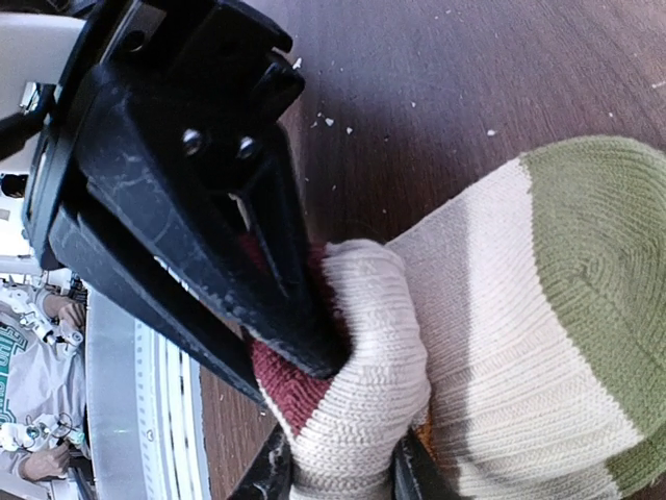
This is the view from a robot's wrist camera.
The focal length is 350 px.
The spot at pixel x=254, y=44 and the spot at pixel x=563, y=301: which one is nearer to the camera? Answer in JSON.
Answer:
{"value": "spot at pixel x=563, y=301"}
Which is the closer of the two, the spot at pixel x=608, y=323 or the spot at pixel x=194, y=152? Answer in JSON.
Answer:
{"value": "spot at pixel x=608, y=323"}
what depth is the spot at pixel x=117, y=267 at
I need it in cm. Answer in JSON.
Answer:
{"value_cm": 7.4}
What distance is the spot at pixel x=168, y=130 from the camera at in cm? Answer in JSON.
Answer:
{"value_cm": 7.0}
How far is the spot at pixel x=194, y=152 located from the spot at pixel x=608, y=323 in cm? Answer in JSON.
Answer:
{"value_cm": 10.6}
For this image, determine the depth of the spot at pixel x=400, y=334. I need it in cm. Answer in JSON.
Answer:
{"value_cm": 7.6}
